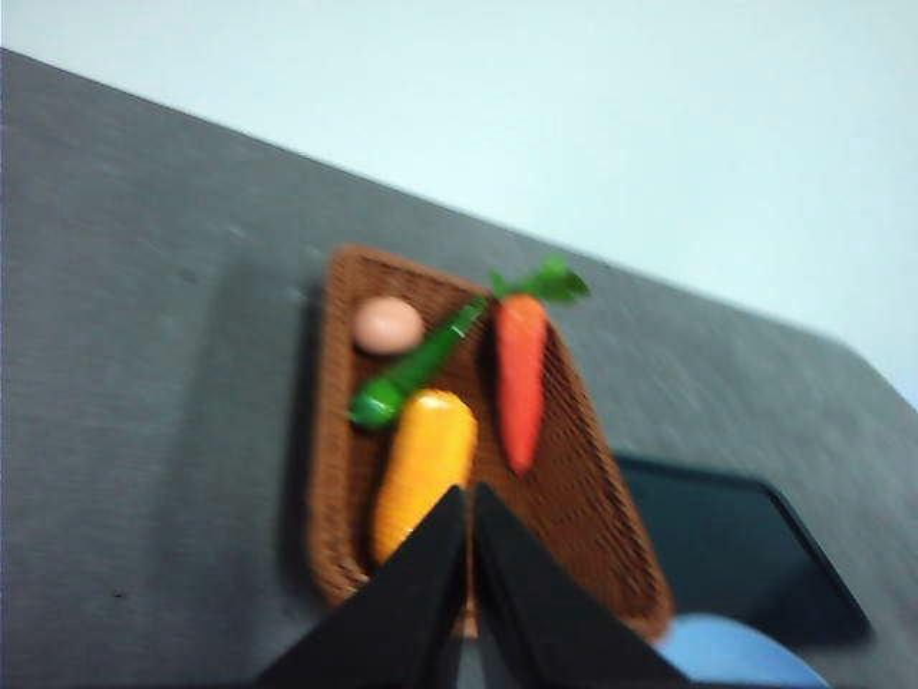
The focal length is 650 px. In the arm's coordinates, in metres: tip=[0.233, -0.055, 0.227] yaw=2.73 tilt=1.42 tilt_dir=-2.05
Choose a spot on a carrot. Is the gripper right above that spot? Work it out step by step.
Carrot: pixel (519, 376)
Where the gripper would land: below the image
Gap right in the image: about 0.104 m
Gap up in the image: about 0.312 m
Image right, in the arm's axes = (cos(yaw), sin(yaw)) = (cos(2.73), sin(2.73)) = (-0.916, 0.400)
Image up, in the arm's axes = (-sin(yaw), cos(yaw)) = (-0.400, -0.916)
Move = gap right * image right + gap up * image up = 0.104 * (-0.916, 0.400) + 0.312 * (-0.400, -0.916) = (-0.220, -0.244) m
New position = tip + move = (0.233, -0.055) + (-0.220, -0.244) = (0.013, -0.299) m
Distance to move = sqrt((-0.220)^2 + (-0.244)^2) = 0.329 m
Lined up (within 0.02 m)? 0.329 >= 0.02, so no
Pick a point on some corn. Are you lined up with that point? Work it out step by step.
Corn: pixel (420, 467)
Where the gripper would land: below the image
Gap right in the image: about 0.036 m
Gap up in the image: about 0.183 m
Image right, in the arm's axes = (cos(yaw), sin(yaw)) = (cos(2.73), sin(2.73)) = (-0.916, 0.400)
Image up, in the arm's axes = (-sin(yaw), cos(yaw)) = (-0.400, -0.916)
Move = gap right * image right + gap up * image up = 0.036 * (-0.916, 0.400) + 0.183 * (-0.400, -0.916) = (-0.106, -0.153) m
New position = tip + move = (0.233, -0.055) + (-0.106, -0.153) = (0.127, -0.208) m
Distance to move = sqrt((-0.106)^2 + (-0.153)^2) = 0.186 m
Lined up (within 0.02 m)? 0.186 >= 0.02, so no
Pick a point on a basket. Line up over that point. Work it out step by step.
Basket: pixel (581, 497)
Where the gripper would land: below the image
Gap right in the image: about 0.149 m
Gap up in the image: about 0.221 m
Image right, in the arm's axes = (cos(yaw), sin(yaw)) = (cos(2.73), sin(2.73)) = (-0.916, 0.400)
Image up, in the arm's axes = (-sin(yaw), cos(yaw)) = (-0.400, -0.916)
Move = gap right * image right + gap up * image up = 0.149 * (-0.916, 0.400) + 0.221 * (-0.400, -0.916) = (-0.225, -0.143) m
New position = tip + move = (0.233, -0.055) + (-0.225, -0.143) = (0.008, -0.198) m
Distance to move = sqrt((-0.225)^2 + (-0.143)^2) = 0.267 m
Lined up before moving (within 0.02 m)? 0.267 >= 0.02, so no
